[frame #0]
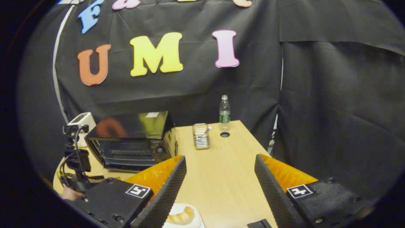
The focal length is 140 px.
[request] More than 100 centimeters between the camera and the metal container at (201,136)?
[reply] Nope
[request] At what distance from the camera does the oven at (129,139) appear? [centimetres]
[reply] Close to 39.7 centimeters.
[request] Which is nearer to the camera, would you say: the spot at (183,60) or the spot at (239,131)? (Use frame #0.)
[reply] It's the spot at (239,131).
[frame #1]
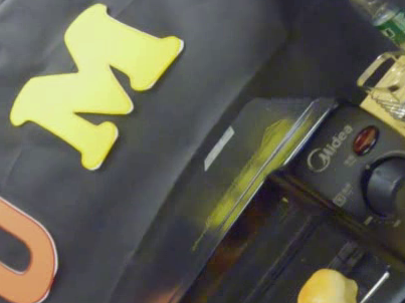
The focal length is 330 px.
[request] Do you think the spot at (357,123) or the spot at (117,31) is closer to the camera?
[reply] The spot at (357,123) is nearer the lens.
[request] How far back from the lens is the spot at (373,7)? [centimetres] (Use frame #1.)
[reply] I'd estimate 43.4 centimeters.
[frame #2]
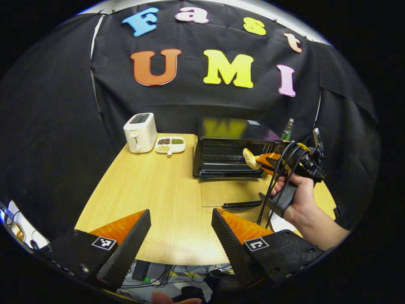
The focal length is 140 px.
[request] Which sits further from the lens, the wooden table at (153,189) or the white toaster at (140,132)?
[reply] The white toaster lies farther out.
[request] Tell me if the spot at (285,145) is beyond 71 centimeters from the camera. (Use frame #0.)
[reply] Yep
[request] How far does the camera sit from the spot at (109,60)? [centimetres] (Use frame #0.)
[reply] 70.0 centimeters from the camera.
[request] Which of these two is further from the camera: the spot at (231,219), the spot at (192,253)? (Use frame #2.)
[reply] I'd go with the spot at (192,253).
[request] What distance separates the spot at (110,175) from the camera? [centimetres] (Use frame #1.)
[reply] I'd say 66.6 centimeters.
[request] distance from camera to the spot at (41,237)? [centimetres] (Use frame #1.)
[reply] The camera is 65.8 centimeters from the spot at (41,237).
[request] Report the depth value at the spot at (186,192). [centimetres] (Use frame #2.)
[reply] That's 43.5 centimeters.
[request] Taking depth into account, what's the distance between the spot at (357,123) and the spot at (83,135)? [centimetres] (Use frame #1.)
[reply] Best guess: 62.6 centimeters.
